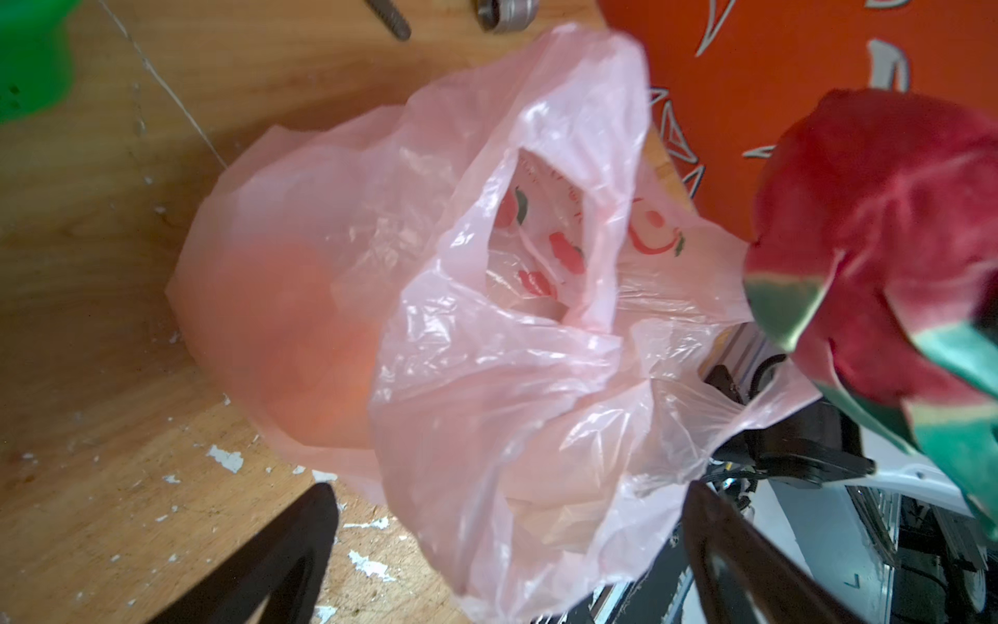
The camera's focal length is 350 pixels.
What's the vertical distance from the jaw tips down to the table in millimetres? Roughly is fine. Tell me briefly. The fingertips are 187 millimetres off the table.
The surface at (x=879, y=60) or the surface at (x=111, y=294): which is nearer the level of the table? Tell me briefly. Of the surface at (x=879, y=60) and the surface at (x=111, y=294), the surface at (x=111, y=294) is lower.
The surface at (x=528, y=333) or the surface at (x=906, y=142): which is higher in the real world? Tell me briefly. The one that's higher is the surface at (x=906, y=142).
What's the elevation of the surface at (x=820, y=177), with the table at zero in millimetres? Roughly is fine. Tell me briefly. The surface at (x=820, y=177) is 239 millimetres above the table.
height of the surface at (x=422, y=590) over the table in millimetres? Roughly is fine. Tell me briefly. The surface at (x=422, y=590) is 0 millimetres above the table.
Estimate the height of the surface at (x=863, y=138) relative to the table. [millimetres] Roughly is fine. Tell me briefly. Relative to the table, the height of the surface at (x=863, y=138) is 252 millimetres.
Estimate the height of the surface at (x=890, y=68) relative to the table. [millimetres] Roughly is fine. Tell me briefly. Measured up from the table, the surface at (x=890, y=68) is at 225 millimetres.
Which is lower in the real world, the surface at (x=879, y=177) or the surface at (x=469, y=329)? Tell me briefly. The one that's lower is the surface at (x=469, y=329).
